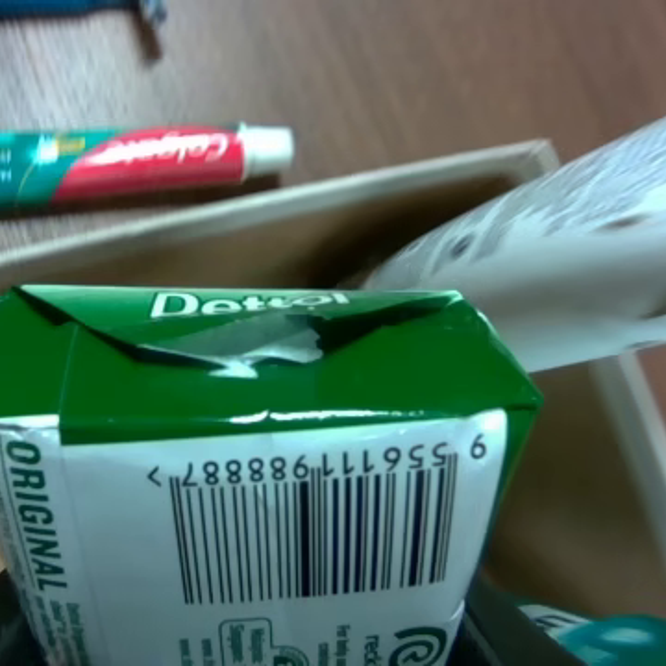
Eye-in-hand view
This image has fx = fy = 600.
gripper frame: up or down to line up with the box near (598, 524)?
down
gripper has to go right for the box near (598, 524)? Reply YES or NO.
YES
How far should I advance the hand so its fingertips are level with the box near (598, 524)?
0.076 meters
